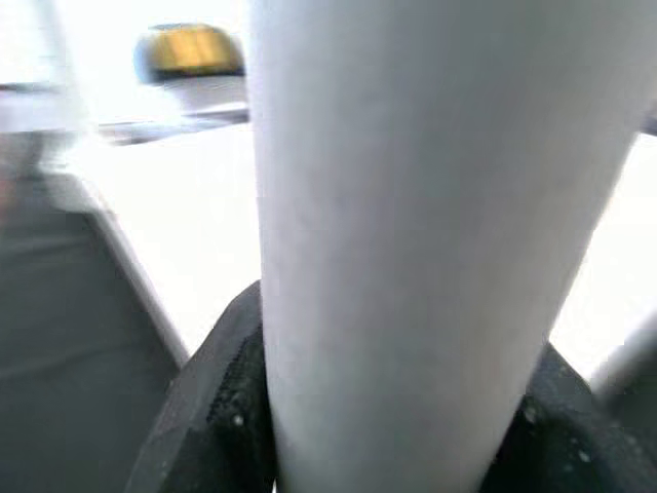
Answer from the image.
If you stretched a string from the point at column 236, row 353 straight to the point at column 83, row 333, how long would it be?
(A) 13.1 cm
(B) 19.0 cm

(B)

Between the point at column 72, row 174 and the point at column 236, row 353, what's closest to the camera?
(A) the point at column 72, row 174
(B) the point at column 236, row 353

(B)

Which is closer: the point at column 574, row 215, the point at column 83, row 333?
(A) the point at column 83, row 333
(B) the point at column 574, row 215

(B)

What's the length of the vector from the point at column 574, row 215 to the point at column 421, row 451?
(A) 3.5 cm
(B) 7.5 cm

(A)

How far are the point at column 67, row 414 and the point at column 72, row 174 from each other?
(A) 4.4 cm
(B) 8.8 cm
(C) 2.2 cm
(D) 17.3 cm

(D)

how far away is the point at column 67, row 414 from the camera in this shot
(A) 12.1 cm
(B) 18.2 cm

(B)

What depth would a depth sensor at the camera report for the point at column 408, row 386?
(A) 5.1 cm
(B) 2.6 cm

(A)

